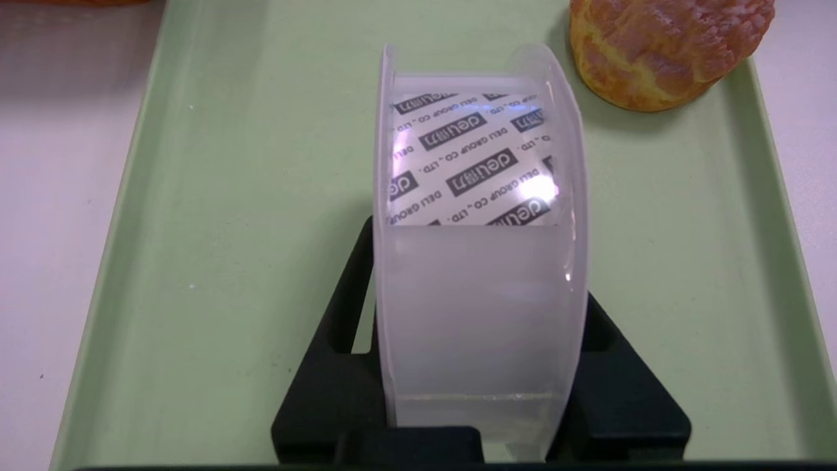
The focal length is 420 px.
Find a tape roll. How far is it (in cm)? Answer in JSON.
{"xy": [480, 172], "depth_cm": 8.8}
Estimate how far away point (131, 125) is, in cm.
19.0
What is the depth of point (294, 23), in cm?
20.8
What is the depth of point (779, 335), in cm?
16.4
